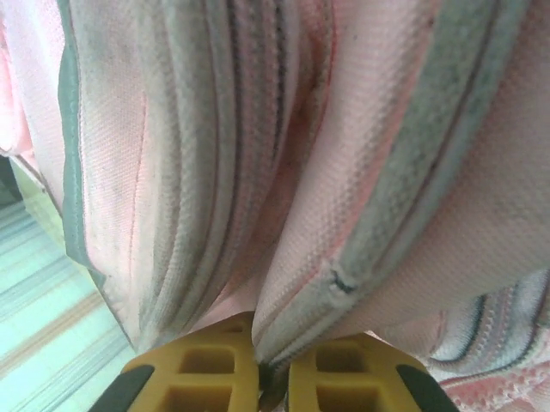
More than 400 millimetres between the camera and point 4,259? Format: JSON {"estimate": true}
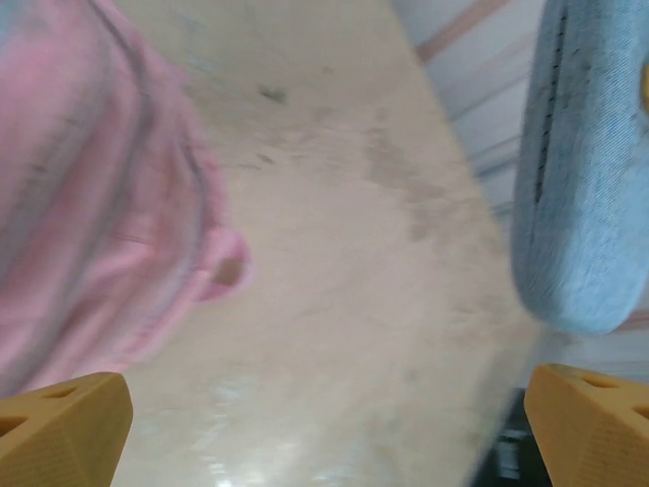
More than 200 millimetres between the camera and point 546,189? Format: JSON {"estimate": false}
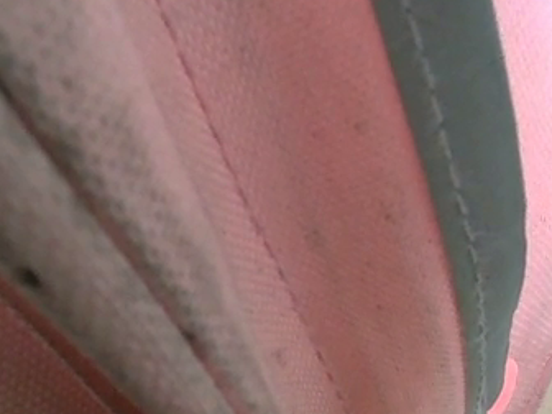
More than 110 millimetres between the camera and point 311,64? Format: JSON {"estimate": false}
